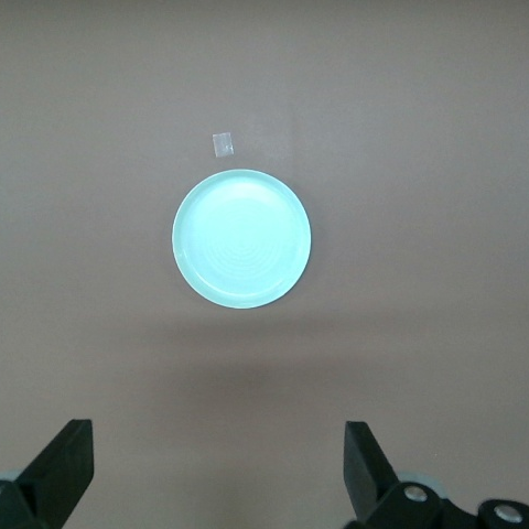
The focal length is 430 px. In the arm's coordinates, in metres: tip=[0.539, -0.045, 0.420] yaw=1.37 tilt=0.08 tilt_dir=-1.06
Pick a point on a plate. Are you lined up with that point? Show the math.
Plate: at (241, 239)
Spot straight below the gripper: (258, 271)
Error right in the picture: about -0.021 m
Error up in the picture: about 0.044 m
Picture right, in the arm's axes = (cos(yaw), sin(yaw)) = (cos(1.37), sin(1.37)) = (0.199, 0.980)
Picture up, in the arm's axes = (-sin(yaw), cos(yaw)) = (-0.980, 0.199)
Move = error right * picture right + error up * picture up = -0.021 * (0.199, 0.980) + 0.044 * (-0.980, 0.199) = (-0.047, -0.012) m
Target = tip + move = (0.539, -0.045) + (-0.047, -0.012) = (0.492, -0.057) m
Distance to move = sqrt((-0.047)^2 + (-0.012)^2) = 0.049 m
Lined up (within 0.02 m)? 0.049 >= 0.02, so no
